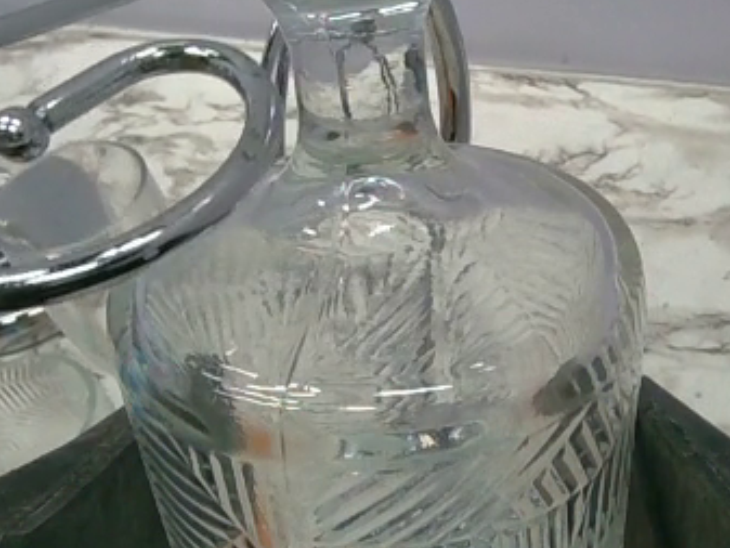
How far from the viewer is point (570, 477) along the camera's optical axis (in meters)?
0.105

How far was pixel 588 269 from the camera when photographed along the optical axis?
0.105 meters

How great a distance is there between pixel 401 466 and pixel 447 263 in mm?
24

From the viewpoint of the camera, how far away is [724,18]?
0.550 m

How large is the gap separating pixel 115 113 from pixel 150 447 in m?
0.630

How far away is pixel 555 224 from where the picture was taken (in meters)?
0.107

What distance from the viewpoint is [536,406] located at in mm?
97

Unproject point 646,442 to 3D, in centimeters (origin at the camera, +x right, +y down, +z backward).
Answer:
(4.2, 2.6, -12.4)

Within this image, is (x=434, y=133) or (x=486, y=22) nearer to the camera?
(x=434, y=133)

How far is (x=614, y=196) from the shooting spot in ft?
1.734

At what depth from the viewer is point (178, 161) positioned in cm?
64.0

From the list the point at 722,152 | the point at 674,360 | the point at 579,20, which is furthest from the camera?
the point at 579,20

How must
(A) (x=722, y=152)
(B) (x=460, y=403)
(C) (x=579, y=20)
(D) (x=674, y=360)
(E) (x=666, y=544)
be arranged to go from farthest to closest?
(C) (x=579, y=20) > (A) (x=722, y=152) > (D) (x=674, y=360) > (E) (x=666, y=544) > (B) (x=460, y=403)

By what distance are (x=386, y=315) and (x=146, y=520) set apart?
0.047 metres

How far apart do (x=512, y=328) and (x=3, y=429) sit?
334 millimetres

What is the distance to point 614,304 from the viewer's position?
0.345ft

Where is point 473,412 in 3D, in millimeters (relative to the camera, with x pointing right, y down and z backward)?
(12, 16, -94)

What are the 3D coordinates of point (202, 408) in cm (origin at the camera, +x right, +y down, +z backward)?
(-1.8, 1.5, -9.9)

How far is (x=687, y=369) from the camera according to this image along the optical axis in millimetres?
435

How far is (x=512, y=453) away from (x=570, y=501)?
0.015m

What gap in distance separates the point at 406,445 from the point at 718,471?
0.036 m

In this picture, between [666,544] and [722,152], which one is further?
[722,152]

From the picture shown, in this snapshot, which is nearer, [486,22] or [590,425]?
[590,425]
